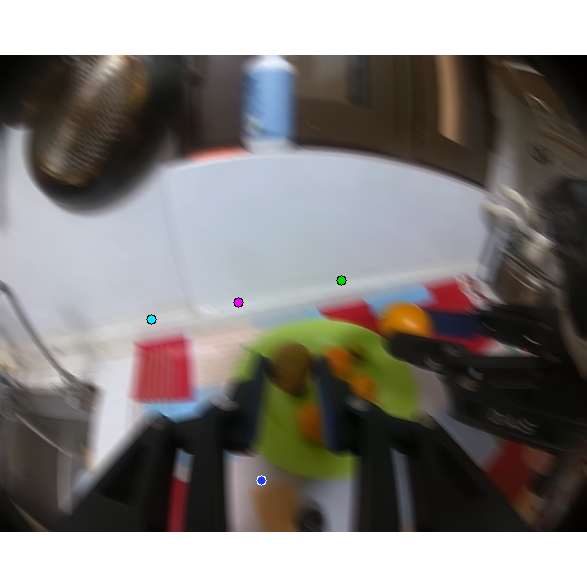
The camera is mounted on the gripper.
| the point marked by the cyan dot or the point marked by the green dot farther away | The point marked by the green dot. |
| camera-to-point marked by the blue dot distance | 0.17m. |
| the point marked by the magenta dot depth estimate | 0.32m. |
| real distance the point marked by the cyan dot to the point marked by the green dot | 0.30m. |
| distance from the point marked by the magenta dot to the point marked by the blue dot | 0.23m. |
